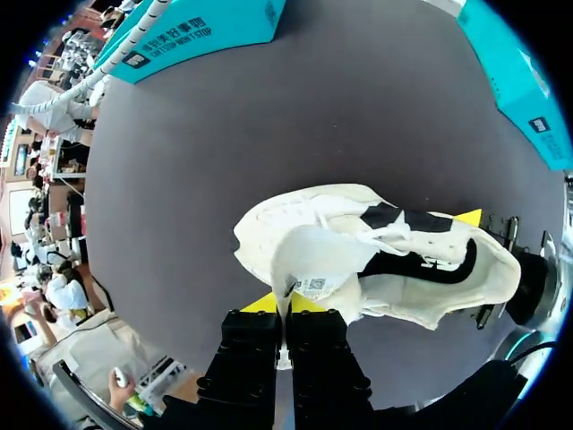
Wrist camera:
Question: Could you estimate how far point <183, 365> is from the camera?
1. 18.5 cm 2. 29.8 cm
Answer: 2. 29.8 cm

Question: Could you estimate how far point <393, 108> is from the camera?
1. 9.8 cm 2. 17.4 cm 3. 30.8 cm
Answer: 2. 17.4 cm

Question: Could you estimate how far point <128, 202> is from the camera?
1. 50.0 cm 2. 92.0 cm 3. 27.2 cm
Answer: 3. 27.2 cm

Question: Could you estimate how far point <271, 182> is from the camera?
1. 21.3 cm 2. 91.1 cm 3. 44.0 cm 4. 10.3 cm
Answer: 1. 21.3 cm

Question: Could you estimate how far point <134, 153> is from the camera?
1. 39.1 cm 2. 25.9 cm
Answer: 2. 25.9 cm

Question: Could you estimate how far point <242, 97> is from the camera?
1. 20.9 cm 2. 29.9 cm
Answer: 1. 20.9 cm

